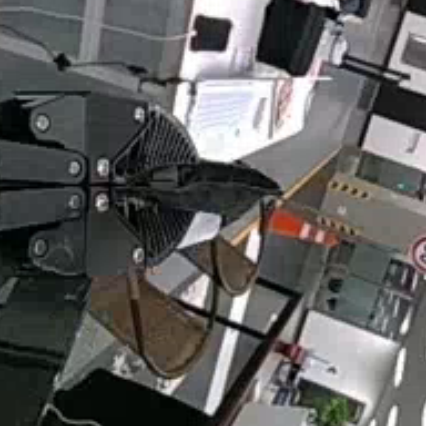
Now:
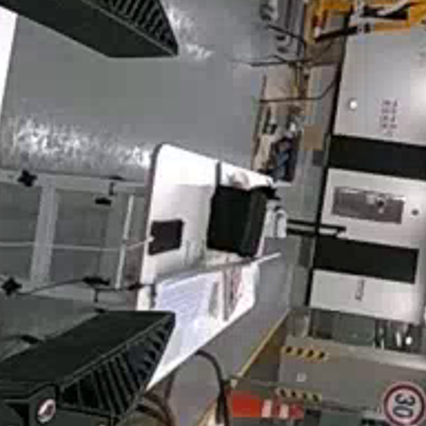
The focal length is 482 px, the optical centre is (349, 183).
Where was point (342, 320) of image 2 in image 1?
[390, 168]
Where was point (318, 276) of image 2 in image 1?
[375, 121]
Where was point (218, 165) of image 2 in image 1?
out of view
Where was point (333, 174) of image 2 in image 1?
[410, 18]
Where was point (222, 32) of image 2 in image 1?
out of view
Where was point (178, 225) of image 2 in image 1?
[226, 26]
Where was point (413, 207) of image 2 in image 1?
out of view
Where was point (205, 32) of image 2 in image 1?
out of view
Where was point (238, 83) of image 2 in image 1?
out of view
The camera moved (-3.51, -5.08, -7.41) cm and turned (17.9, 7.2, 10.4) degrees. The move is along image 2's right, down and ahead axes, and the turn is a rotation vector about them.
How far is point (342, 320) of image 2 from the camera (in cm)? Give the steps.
Same point in image 1: (390, 168)
Lens distortion: small
Without the rotation = (390, 168) rotated by (-17.9, -7.2, -10.4) degrees = (340, 320)
Disparity in x = 340 - 342 = -2 px, too small to triangulate
Estimated depth ~ 933.4 cm
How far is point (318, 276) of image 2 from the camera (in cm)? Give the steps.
Same point in image 1: (375, 121)
Lens distortion: small
Without the rotation = (375, 121) rotated by (-17.9, -7.2, -10.4) degrees = (316, 274)
Disparity in x = 316 - 318 = -2 px, too small to triangulate
Estimated depth ~ 931.8 cm
